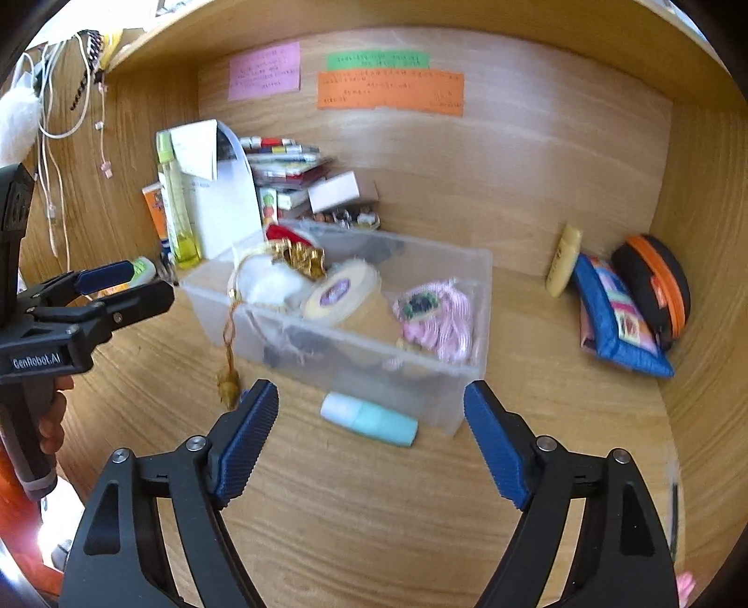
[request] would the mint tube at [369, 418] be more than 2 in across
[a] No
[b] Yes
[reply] [a]
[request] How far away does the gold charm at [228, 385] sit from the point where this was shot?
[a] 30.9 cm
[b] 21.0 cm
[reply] [b]
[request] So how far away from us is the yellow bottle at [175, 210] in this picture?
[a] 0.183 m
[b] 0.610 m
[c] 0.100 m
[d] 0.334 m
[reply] [d]
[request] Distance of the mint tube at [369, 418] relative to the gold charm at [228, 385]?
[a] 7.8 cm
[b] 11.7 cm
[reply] [b]
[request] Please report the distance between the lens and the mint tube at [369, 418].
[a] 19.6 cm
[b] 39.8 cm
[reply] [a]
